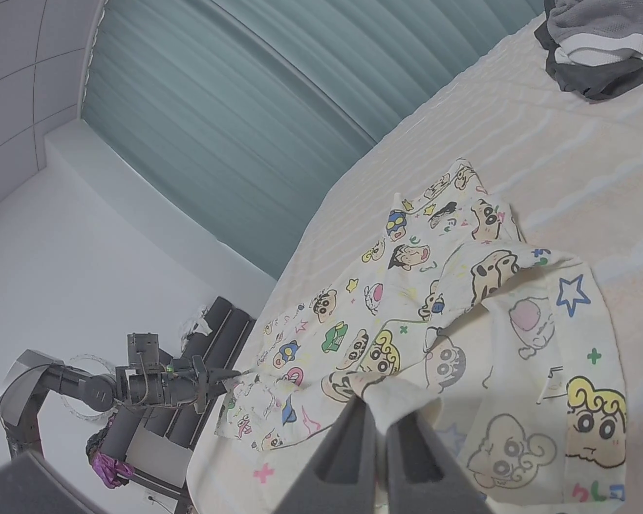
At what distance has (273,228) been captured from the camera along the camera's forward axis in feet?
7.134

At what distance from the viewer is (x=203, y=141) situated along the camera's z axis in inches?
69.63

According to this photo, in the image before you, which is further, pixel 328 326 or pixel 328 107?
pixel 328 107

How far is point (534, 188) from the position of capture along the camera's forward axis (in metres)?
0.179

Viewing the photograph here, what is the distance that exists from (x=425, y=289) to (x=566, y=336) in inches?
5.29

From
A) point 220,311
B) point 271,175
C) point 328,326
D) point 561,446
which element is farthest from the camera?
point 220,311

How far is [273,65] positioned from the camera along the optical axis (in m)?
1.281

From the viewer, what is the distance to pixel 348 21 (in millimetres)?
1012

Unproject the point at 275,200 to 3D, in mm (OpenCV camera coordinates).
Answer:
(-362, -432, 1978)

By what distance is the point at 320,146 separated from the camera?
61.18 inches

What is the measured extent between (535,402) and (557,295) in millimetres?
65

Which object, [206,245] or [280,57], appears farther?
[206,245]

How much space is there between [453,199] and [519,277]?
182mm

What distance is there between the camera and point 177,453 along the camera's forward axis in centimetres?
154.2

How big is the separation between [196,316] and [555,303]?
2.372m

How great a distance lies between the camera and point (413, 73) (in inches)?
42.91

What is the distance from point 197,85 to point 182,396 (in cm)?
185.8

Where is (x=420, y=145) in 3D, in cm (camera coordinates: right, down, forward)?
(24.7, -29.0, 58.5)

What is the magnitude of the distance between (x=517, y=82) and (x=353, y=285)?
50.2 cm

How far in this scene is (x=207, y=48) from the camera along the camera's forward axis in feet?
4.218

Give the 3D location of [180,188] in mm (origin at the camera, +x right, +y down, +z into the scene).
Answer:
(-1247, -578, 2088)

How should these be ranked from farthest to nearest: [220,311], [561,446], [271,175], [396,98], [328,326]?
[220,311], [271,175], [396,98], [328,326], [561,446]
